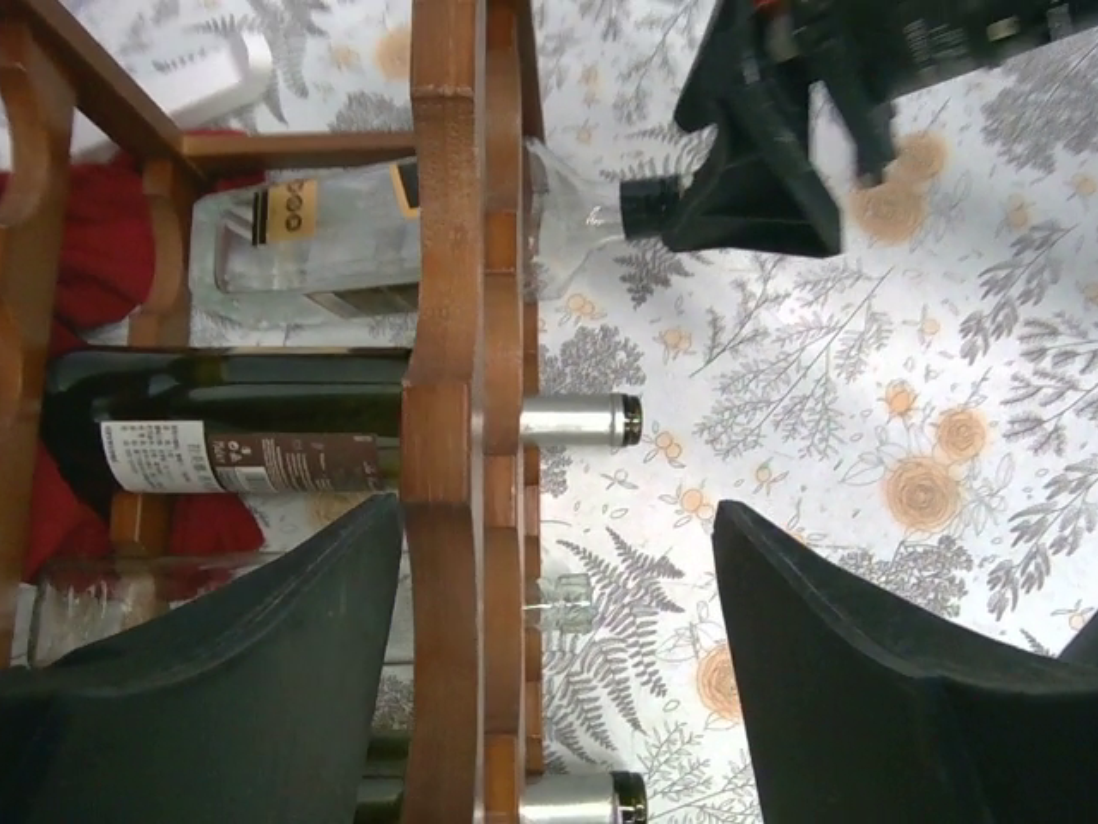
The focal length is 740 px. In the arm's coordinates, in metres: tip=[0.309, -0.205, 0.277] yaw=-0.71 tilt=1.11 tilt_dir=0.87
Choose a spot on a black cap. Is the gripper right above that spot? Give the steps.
Black cap: at (651, 193)
Where the gripper would land: (575, 568)
Offset right in the image ~ 0.037 m
Offset up in the image ~ 0.170 m
Image right, in the arm's axes = (cos(yaw), sin(yaw)) = (cos(-0.71), sin(-0.71)) = (0.758, -0.652)
Image up, in the arm's axes = (-sin(yaw), cos(yaw)) = (0.652, 0.758)
Move = offset right * image right + offset up * image up = 0.037 * (0.758, -0.652) + 0.170 * (0.652, 0.758) = (0.139, 0.105) m
New position = tip + move = (0.309, -0.205) + (0.139, 0.105) = (0.448, -0.100) m
Length of the move = sqrt(0.139**2 + 0.105**2) = 0.174 m
Lined up (within 0.02 m)? 0.174 >= 0.02, so no
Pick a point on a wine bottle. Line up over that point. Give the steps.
Wine bottle: at (170, 421)
Where the gripper would land: (575, 568)
Offset right in the image ~ -0.187 m
Offset up in the image ~ 0.063 m
Image right, in the arm's axes = (cos(yaw), sin(yaw)) = (cos(-0.71), sin(-0.71)) = (0.758, -0.652)
Image up, in the arm's axes = (-sin(yaw), cos(yaw)) = (0.652, 0.758)
Move = offset right * image right + offset up * image up = -0.187 * (0.758, -0.652) + 0.063 * (0.652, 0.758) = (-0.101, 0.170) m
New position = tip + move = (0.309, -0.205) + (-0.101, 0.170) = (0.208, -0.035) m
Length of the move = sqrt((-0.101)**2 + 0.170**2) = 0.198 m
Already lined up (within 0.02 m)? 0.198 >= 0.02, so no
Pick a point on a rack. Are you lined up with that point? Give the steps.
Rack: at (469, 467)
Where the gripper would land: (575, 568)
Offset right in the image ~ -0.020 m
Offset up in the image ~ 0.011 m
Image right, in the arm's axes = (cos(yaw), sin(yaw)) = (cos(-0.71), sin(-0.71)) = (0.758, -0.652)
Image up, in the arm's axes = (-sin(yaw), cos(yaw)) = (0.652, 0.758)
Move = offset right * image right + offset up * image up = -0.020 * (0.758, -0.652) + 0.011 * (0.652, 0.758) = (-0.008, 0.021) m
New position = tip + move = (0.309, -0.205) + (-0.008, 0.021) = (0.301, -0.184) m
Length of the move = sqrt((-0.008)**2 + 0.021**2) = 0.022 m
Lined up (within 0.02 m)? 0.022 >= 0.02, so no
